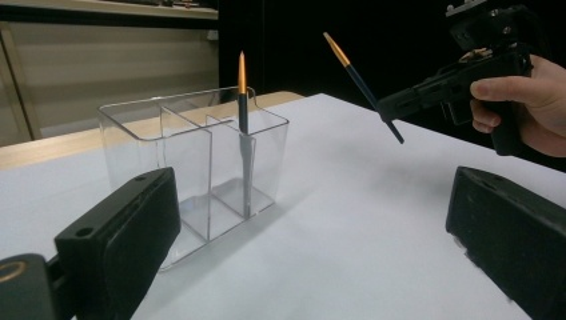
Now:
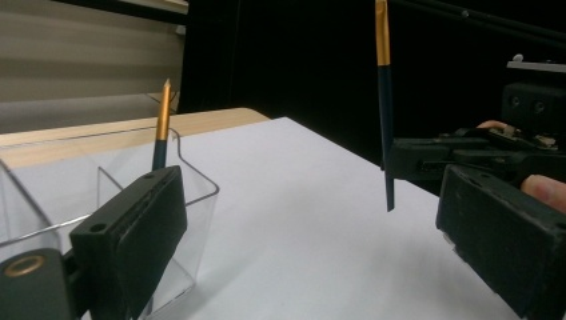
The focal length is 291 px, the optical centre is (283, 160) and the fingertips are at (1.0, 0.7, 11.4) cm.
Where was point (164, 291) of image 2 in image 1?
[254, 205]
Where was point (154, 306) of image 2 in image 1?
[250, 212]
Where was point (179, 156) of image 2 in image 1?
[255, 105]
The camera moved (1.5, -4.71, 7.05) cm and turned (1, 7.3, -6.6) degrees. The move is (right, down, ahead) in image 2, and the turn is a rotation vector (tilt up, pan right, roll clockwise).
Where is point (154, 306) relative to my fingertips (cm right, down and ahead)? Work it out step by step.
In image 1: (250, 212)
Lens distortion: small
Corrected for the turn = (250, 212) rotated by (-1, -7.3, 6.6) degrees = (205, 212)
Parallax in y = 212 - 306 = -94 px
Pixels from centre = 212 - 160 = 52 px
Depth = (focal length · move down - pixels from centre · move ahead) / parallax = (291 · (-4.71) - 52 · 7.05) / (-94) = (-1370.61 - 366.6) / (-94) = -1737.21 / (-94) = 18.5 cm
Right of the camera ≈ -8.3 cm
Down from the camera ≈ 9.4 cm
From the fingertips = (right, down, depth) - fingertips = (-8.3, 9.4, 18.5) - (1.0, 0.7, 11.4) = (-9.3, 8.7, 7.1) cm
Would closing now pinch that exact spot? no
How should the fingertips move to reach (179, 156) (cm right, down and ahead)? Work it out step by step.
In image 1: (255, 105)
Lens distortion: small
Corrected for the turn = (255, 105) rotated by (-1, -7.3, 6.6) degrees = (224, 104)
Parallax in y = 104 - 156 = -52 px
Pixels from centre = 104 - 160 = -56 px
Depth = (focal length · move down - pixels from centre · move ahead) / parallax = (291 · (-4.71) - (-56) · 7.05) / (-52) = (-1370.61 - (-394.8)) / (-52) = -975.81 / (-52) = 18.8 cm
Right of the camera = (x - centre x) · depth / focal length = (179 - 283) · 18.8 / 291 = -6.7 cm
Down from the camera = (y - centre y) · depth / focal length = (156 - 160) · 18.8 / 291 = -0.3 cm
From the fingertips = (right, down, depth) - fingertips = (-6.7, -0.3, 18.8) - (1.0, 0.7, 11.4) = (-7.7, -1.0, 7.4) cm
Would closing now pinch that exact spot? no
